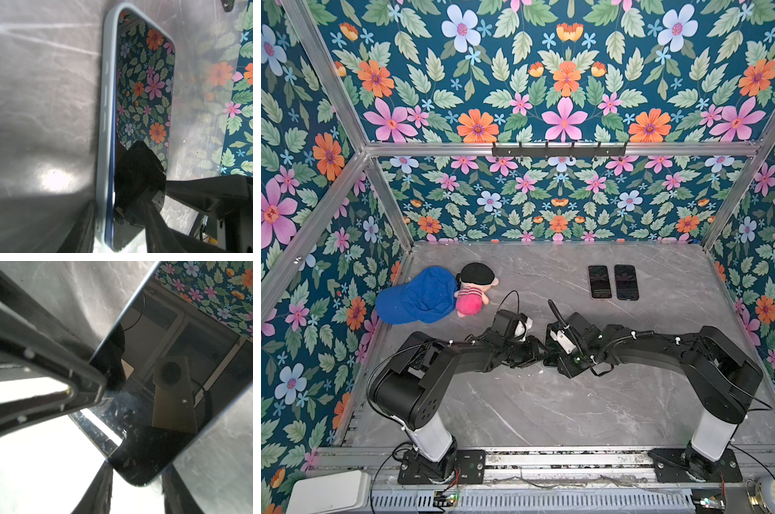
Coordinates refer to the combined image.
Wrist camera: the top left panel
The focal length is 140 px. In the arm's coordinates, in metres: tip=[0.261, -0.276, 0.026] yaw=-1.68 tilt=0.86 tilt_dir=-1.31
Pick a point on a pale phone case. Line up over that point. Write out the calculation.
Pale phone case: pixel (105, 109)
Going straight down, the gripper lands at: (121, 209)
Gap right in the image: about -0.004 m
Gap up in the image: about 0.062 m
Image right, in the arm's axes = (cos(yaw), sin(yaw)) = (cos(-1.68), sin(-1.68)) = (-0.109, -0.994)
Image up, in the arm's axes = (-sin(yaw), cos(yaw)) = (0.994, -0.109)
Move = gap right * image right + gap up * image up = -0.004 * (-0.109, -0.994) + 0.062 * (0.994, -0.109) = (0.062, -0.003) m
New position = tip + move = (0.261, -0.276) + (0.062, -0.003) = (0.323, -0.279) m
Distance to move = sqrt(0.062^2 + (-0.003)^2) = 0.062 m
Lined up to begin with (within 0.02 m)? 0.062 >= 0.02, so no
